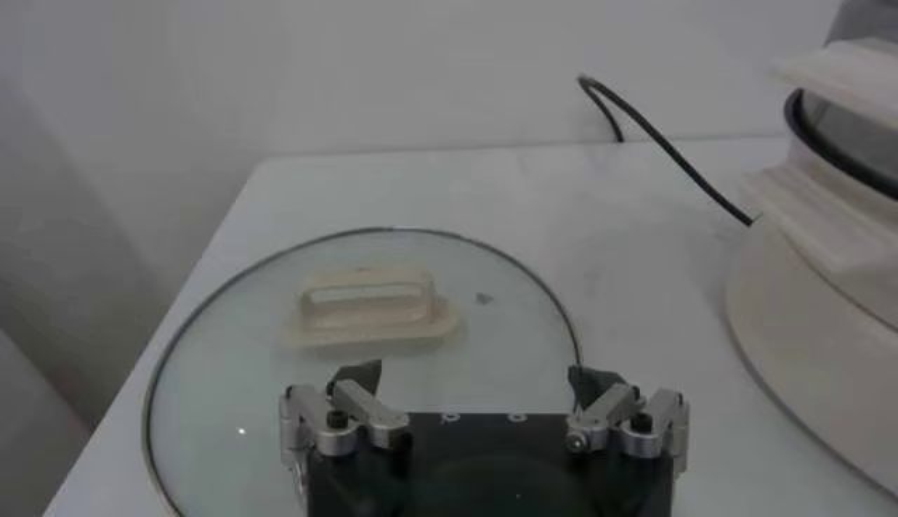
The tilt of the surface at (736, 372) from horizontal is 0 deg.
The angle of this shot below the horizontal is 38 deg.
